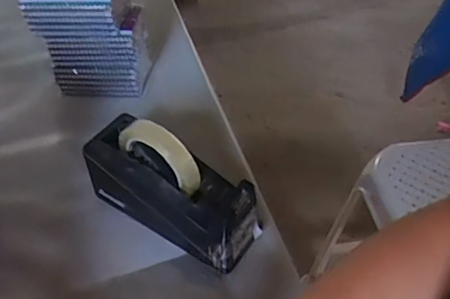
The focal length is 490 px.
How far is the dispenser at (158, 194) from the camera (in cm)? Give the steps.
Opposite edges: (92, 138), (255, 239)
Physical span ≈ 21.9 cm
Apparent span = √((255 - 92)² + (239 - 138)²) = 192 px
Distance = focal length · physical span / apparent span = 490 · 21.9 / 192 = 55.9 cm
